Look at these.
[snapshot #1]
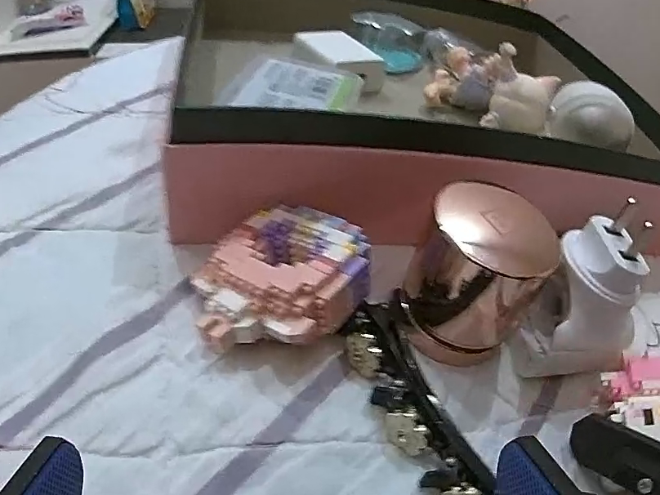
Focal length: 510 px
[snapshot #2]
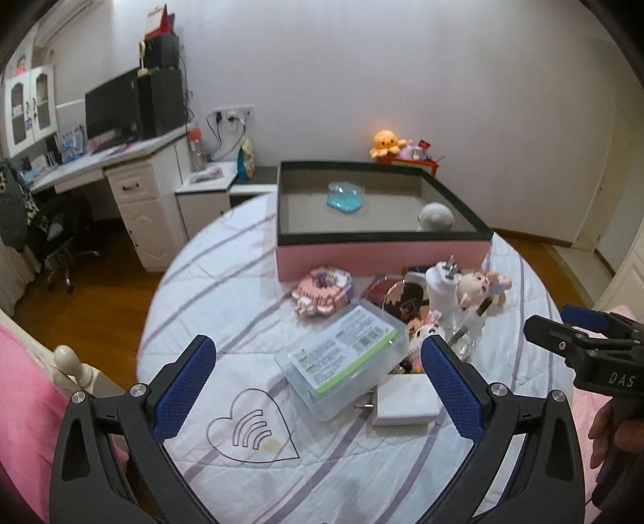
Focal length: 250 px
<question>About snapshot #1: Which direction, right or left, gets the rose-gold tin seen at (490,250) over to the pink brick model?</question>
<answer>Left</answer>
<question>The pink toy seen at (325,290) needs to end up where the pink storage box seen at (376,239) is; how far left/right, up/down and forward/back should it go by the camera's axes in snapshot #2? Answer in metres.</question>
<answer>Right by 0.054 metres, up by 0.050 metres and forward by 0.021 metres</answer>
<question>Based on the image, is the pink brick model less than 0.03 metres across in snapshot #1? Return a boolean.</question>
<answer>False</answer>
